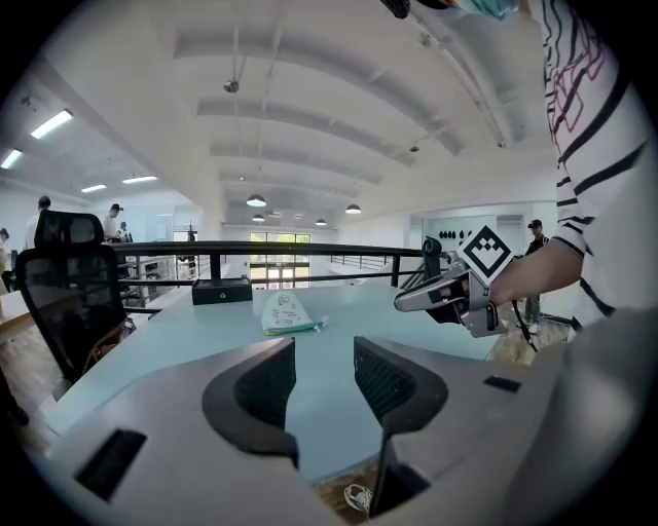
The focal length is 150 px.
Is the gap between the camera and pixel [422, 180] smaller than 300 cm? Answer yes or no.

no

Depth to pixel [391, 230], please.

Around 556.2 cm.

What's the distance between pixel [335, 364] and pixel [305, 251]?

I'd say 76.6 cm.

